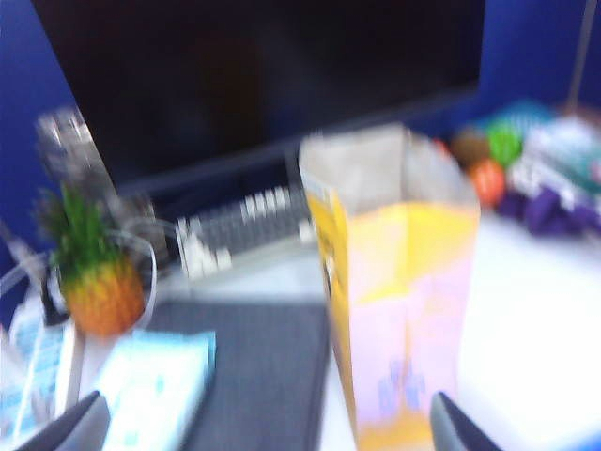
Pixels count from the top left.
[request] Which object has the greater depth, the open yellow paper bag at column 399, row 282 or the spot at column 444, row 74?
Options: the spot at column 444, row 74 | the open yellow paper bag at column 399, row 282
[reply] the spot at column 444, row 74
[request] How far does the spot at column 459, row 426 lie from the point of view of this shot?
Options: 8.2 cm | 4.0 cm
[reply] 8.2 cm
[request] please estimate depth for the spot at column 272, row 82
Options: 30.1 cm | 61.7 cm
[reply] 61.7 cm
